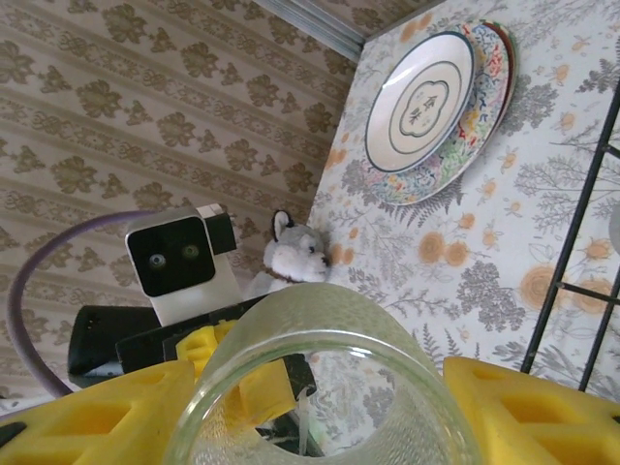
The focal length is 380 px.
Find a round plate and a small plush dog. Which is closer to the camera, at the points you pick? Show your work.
Round plate: at (420, 101), depth ≈ 53.1 cm
Small plush dog: at (294, 259), depth ≈ 62.4 cm
Compare the depths: 53.1 < 62.4
Answer: round plate
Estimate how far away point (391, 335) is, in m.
0.076
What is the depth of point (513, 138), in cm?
40.7
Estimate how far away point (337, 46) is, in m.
0.837
